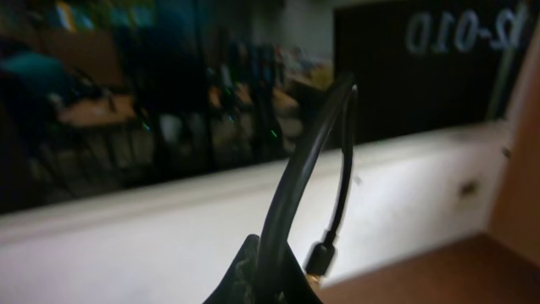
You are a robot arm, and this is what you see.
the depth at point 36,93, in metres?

0.435 metres

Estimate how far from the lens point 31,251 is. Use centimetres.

47.5 centimetres

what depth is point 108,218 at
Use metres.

0.506 metres

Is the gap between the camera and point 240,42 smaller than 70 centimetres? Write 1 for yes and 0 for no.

1

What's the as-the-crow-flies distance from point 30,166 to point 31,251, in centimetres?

14.8 centimetres

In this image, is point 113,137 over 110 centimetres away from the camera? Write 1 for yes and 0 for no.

0

